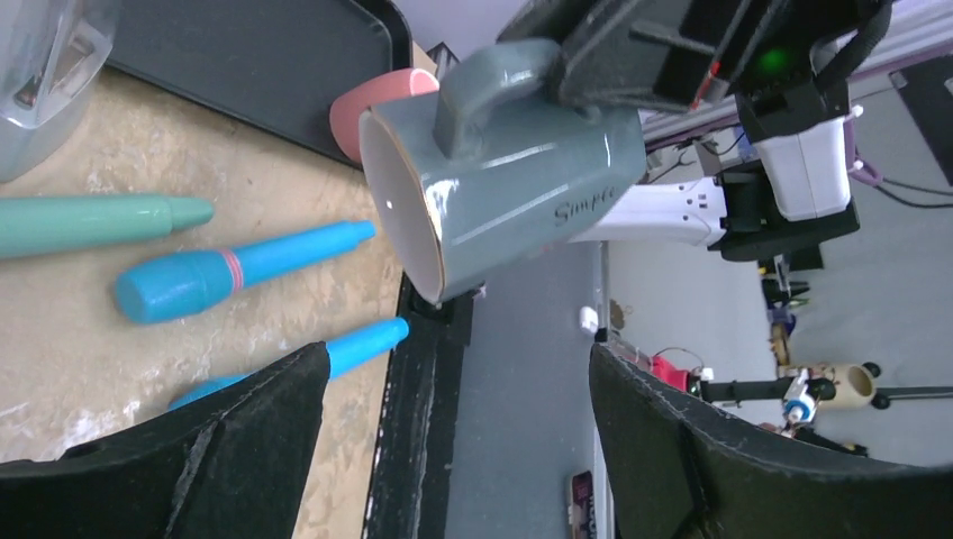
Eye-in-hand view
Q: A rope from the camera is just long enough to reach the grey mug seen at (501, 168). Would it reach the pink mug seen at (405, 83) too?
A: no
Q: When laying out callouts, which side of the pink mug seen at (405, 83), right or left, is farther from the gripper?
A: left
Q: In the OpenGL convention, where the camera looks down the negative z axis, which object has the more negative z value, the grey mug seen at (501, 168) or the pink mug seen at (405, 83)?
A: the pink mug
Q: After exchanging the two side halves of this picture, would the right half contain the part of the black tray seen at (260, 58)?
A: yes
